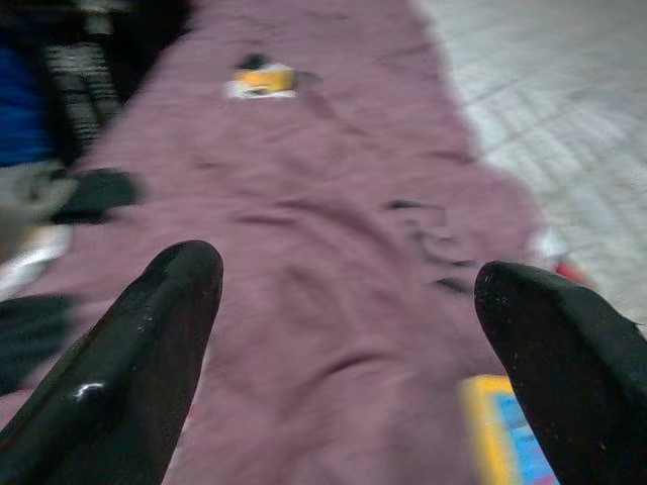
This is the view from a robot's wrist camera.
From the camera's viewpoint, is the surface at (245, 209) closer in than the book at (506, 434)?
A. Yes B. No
B. No

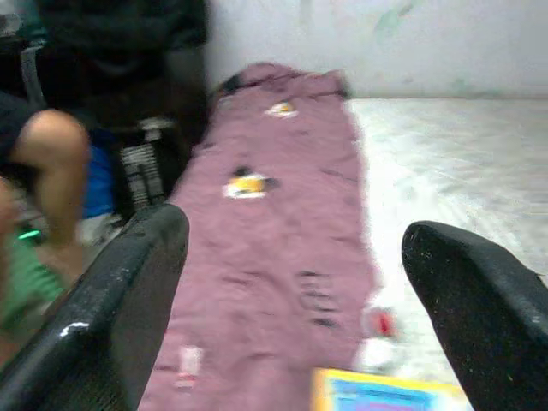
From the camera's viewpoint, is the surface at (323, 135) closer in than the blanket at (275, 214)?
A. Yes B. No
B. No

